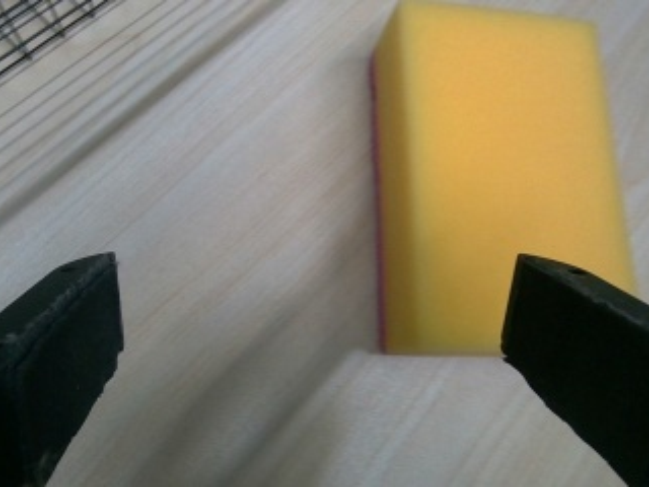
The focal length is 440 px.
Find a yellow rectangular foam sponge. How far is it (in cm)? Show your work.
Location: (499, 189)
Edges: (378, 180), (615, 173)
Apparent size = sqrt((615 - 378)^2 + (180 - 173)^2) = 237 px
True size: about 7.2 cm
Distance from the camera = focal length * true size / apparent size = 440 * 7.2 / 237 = 13.4 cm
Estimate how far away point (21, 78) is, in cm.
14.3
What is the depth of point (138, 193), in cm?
14.2
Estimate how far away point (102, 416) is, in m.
0.127
